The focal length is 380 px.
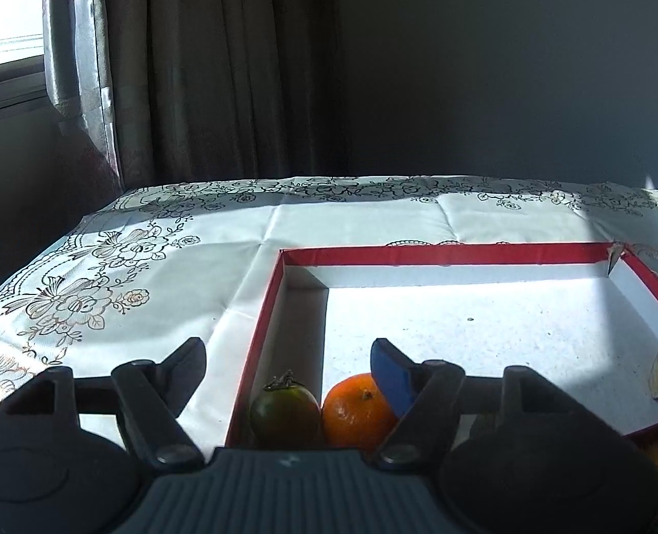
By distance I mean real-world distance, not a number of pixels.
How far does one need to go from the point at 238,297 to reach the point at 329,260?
0.257ft

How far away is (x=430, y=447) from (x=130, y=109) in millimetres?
684

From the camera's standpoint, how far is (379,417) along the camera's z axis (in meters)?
0.158

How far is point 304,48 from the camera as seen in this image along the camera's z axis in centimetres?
99.5

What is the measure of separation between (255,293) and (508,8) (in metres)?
1.219

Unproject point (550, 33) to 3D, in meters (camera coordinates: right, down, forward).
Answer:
(0.738, -0.729, 0.908)

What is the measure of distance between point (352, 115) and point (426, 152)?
277 millimetres

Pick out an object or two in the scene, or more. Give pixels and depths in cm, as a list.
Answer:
- red tray (444,253): 29.7 cm

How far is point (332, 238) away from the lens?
1.286ft

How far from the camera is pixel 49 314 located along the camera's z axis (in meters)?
0.271

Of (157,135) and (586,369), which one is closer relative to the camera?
(586,369)

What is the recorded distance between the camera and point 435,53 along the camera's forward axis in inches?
41.47

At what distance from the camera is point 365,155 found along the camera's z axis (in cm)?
126.3

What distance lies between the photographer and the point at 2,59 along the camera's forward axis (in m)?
0.453

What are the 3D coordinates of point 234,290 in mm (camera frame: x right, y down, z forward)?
(-78, 19, 311)

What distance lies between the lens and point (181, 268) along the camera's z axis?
1.126 ft

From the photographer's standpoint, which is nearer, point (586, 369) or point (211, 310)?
point (586, 369)

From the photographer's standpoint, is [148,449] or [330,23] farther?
[330,23]
